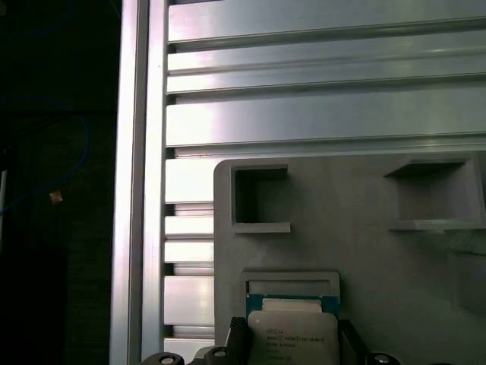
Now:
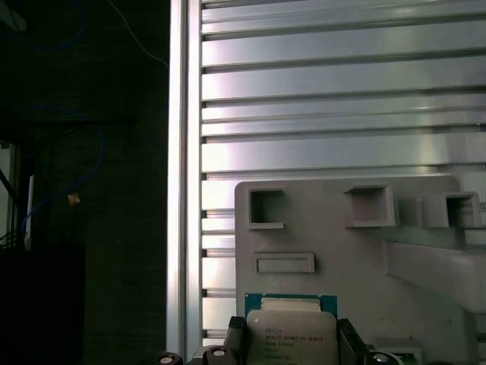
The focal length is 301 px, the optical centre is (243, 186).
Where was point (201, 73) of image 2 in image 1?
[168, 3]
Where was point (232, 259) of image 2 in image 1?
[210, 279]
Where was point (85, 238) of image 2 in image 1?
[67, 240]
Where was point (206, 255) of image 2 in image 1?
[172, 271]
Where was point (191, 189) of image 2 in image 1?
[150, 172]
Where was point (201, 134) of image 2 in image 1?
[166, 92]
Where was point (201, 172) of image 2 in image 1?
[165, 147]
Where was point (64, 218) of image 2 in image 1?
[44, 218]
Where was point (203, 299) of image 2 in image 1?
[166, 339]
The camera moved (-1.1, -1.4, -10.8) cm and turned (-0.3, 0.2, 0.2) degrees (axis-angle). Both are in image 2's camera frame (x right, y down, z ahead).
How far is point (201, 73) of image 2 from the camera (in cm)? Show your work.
Match in image 1: (168, 3)
Lens distortion: small
With the camera's turn undone = (168, 3) rotated by (0.3, -0.2, -0.2) degrees = (166, 1)
Disparity in y = 1 - 73 = -72 px
Pixels from centre = 1 - 186 = -185 px
Depth = (focal length * move down - pixels from centre * move ahead) / disparity = (301 * (-1.4) - (-185) * (-10.8)) / (-72) = (-421.4 - 1998) / (-72) = -2419.4 / (-72) = 33.6 cm
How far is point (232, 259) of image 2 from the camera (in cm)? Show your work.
Match in image 1: (210, 279)
Lens distortion: small
With the camera's turn undone = (210, 279) rotated by (0.3, -0.2, -0.2) degrees = (209, 277)
Disparity in x = 209 - 232 = -23 px
Pixels from centre = 209 - 243 = -34 px
Depth = (focal length * move right - pixels from centre * move ahead) / disparity = (301 * (-1.1) - (-34) * (-10.8)) / (-23) = (-331.1 - 367.2) / (-23) = -698.3 / (-23) = 30.4 cm
